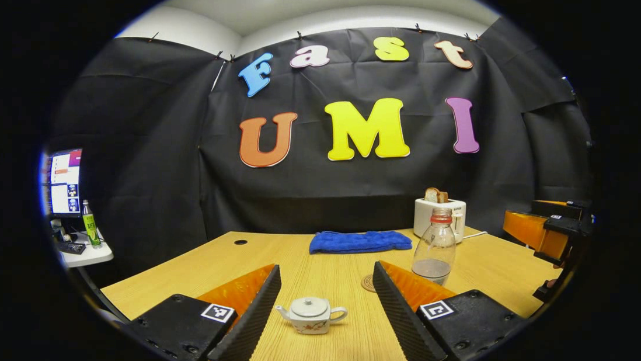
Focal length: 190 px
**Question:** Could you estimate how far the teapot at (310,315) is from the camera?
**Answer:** Roughly 173mm.

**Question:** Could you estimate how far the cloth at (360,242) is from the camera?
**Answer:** Roughly 552mm.

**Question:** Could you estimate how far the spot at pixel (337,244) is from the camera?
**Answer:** Roughly 550mm.

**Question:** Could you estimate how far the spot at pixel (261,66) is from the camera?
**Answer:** Roughly 922mm.

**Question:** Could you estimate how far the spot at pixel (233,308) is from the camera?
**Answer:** Roughly 69mm.

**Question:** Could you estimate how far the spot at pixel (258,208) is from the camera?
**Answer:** Roughly 807mm.

